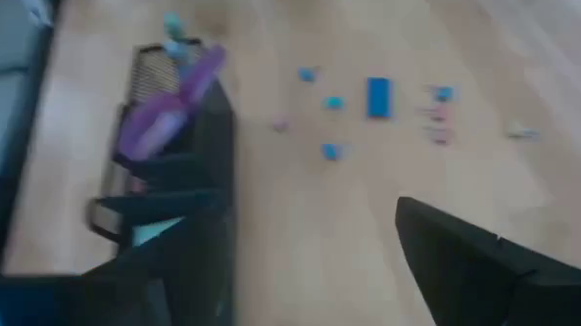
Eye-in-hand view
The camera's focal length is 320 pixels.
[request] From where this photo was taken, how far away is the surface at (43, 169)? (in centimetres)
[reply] About 32.7 centimetres from the camera.
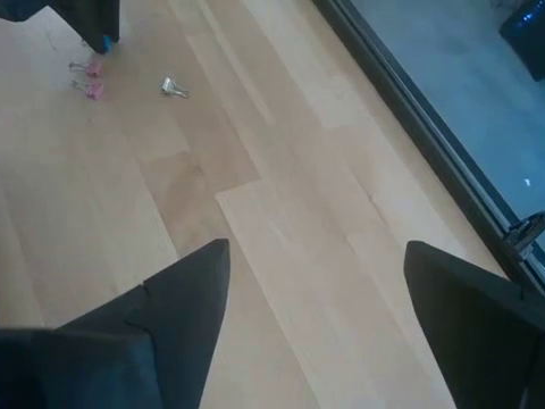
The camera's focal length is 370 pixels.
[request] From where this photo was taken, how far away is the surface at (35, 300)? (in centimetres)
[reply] About 24.2 centimetres from the camera.
